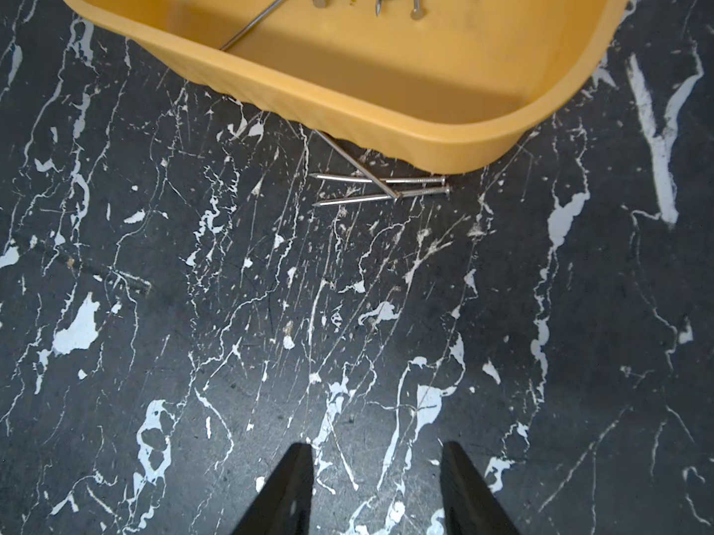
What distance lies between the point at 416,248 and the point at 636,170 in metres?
0.112

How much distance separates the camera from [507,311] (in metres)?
0.162

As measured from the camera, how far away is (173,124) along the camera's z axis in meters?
0.218

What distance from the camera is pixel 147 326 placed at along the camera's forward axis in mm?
209

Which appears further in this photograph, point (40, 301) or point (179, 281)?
point (40, 301)

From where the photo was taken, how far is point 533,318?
0.159 meters

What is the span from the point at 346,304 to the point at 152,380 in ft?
0.410

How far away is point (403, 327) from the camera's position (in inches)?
6.83

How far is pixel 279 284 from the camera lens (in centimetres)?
19.2

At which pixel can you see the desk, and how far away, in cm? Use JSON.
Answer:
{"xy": [120, 327], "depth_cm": 21.3}

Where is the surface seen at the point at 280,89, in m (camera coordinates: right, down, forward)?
(-0.028, -0.061, 0.125)

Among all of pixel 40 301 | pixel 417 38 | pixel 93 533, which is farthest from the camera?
pixel 40 301

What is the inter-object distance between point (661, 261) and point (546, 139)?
7.7cm

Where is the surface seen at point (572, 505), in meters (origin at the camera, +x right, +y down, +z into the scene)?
(0.100, 0.102, 0.148)

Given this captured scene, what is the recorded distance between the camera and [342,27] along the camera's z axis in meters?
0.192

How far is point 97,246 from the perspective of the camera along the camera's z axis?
0.222 metres

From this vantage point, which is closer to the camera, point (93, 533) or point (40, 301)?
point (93, 533)

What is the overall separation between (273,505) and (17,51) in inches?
13.67
